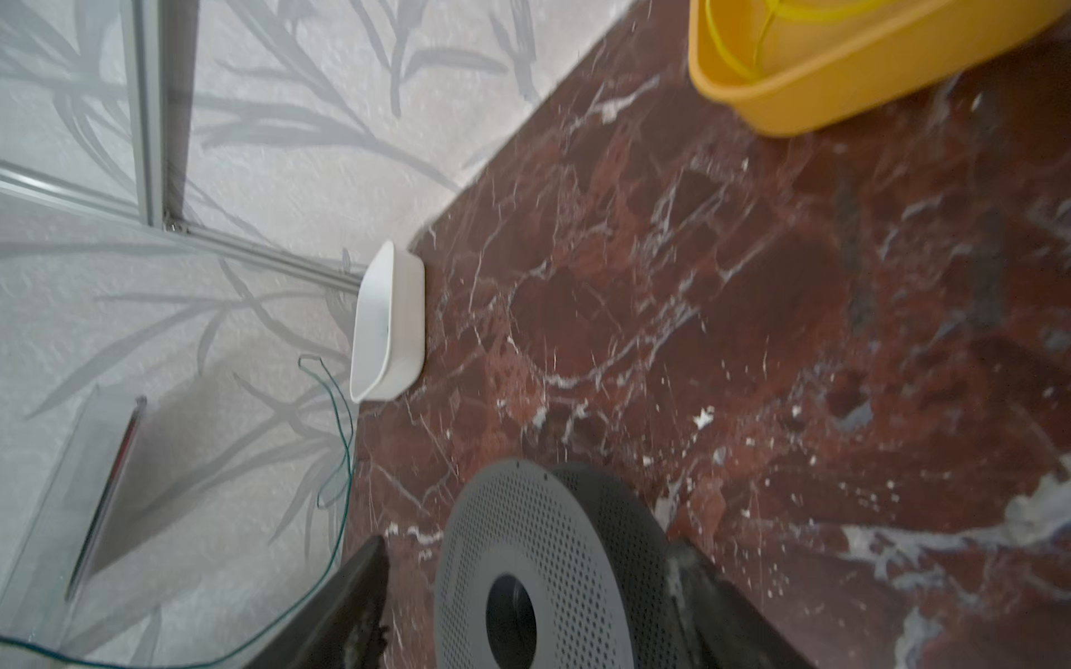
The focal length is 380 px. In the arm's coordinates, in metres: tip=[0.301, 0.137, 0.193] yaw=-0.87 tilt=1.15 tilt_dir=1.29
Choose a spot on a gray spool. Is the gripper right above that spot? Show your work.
Gray spool: pixel (552, 558)
Where the gripper would land: (784, 522)
Error right in the picture ≈ -0.110 m
Error up in the picture ≈ -0.019 m
Picture right, in the arm's axes = (cos(yaw), sin(yaw)) = (cos(-0.87), sin(-0.87)) = (0.645, -0.764)
Picture up, in the arm's axes = (-sin(yaw), cos(yaw)) = (0.764, 0.645)
Move = error right · picture right + error up · picture up = -0.110 · (0.645, -0.764) + (-0.019) · (0.764, 0.645) = (-0.085, 0.072) m
New position = tip + move = (0.301, 0.137) + (-0.085, 0.072) = (0.216, 0.209) m
Distance to move = √((-0.085)² + 0.072²) = 0.111 m
Lined up (within 0.02 m)? 0.111 ≥ 0.02, so no
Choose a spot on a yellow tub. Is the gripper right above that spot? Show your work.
Yellow tub: pixel (834, 68)
Where the gripper would land: (784, 522)
Error right in the picture ≈ 0.086 m
Error up in the picture ≈ 0.188 m
Picture right, in the arm's axes = (cos(yaw), sin(yaw)) = (cos(-0.87), sin(-0.87)) = (0.645, -0.764)
Picture up, in the arm's axes = (-sin(yaw), cos(yaw)) = (0.764, 0.645)
Move = error right · picture right + error up · picture up = 0.086 · (0.645, -0.764) + 0.188 · (0.764, 0.645) = (0.199, 0.056) m
New position = tip + move = (0.301, 0.137) + (0.199, 0.056) = (0.500, 0.193) m
Distance to move = √(0.199² + 0.056²) = 0.207 m
Lined up (within 0.02 m)? 0.207 ≥ 0.02, so no
